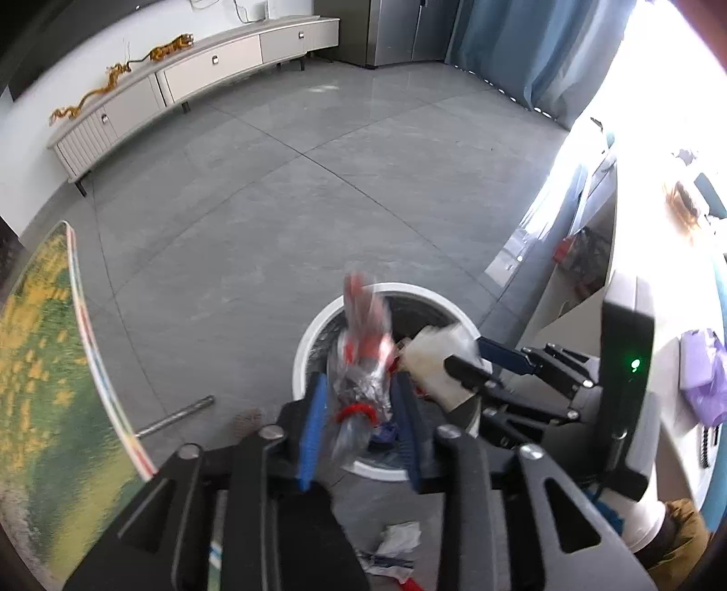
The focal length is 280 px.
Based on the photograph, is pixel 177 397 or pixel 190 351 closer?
pixel 177 397

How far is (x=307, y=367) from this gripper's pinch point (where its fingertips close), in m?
0.209

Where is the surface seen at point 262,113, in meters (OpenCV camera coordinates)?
(-0.461, -0.916, 1.033)

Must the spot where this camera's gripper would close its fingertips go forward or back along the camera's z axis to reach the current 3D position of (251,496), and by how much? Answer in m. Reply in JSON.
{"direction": "back", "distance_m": 0.078}

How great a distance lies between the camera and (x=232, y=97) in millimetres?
1130

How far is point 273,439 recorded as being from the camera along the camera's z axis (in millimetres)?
75

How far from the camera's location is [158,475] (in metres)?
0.053

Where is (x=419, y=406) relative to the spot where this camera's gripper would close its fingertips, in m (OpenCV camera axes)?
(0.023, 0.003, -0.031)

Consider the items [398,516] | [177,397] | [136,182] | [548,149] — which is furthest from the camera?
[548,149]

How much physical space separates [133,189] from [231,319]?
0.866m

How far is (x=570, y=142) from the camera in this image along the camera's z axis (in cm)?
125.7

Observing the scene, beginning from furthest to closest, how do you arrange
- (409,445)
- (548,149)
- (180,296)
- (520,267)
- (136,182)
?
(548,149), (136,182), (520,267), (180,296), (409,445)

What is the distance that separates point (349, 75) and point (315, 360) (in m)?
1.763

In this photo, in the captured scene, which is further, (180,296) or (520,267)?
(520,267)

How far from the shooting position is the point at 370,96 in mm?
1139

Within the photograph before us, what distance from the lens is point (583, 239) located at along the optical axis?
52.8 centimetres

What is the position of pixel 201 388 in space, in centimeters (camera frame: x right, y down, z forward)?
(-35.8, 18.5, 53.9)

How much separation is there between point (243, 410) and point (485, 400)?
0.521m

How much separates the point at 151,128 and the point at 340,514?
196.1cm

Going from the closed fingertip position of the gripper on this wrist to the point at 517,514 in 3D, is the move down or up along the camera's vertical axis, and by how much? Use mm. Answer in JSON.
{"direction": "down", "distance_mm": 24}

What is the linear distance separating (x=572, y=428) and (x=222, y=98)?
1881 mm

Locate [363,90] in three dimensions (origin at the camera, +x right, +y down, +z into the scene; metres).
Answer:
(0.017, -1.168, 1.176)

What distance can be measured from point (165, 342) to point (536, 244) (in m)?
1.153

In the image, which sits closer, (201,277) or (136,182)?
(201,277)

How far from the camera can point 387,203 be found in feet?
2.616

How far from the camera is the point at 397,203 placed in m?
0.802

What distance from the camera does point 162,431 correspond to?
48.1 centimetres
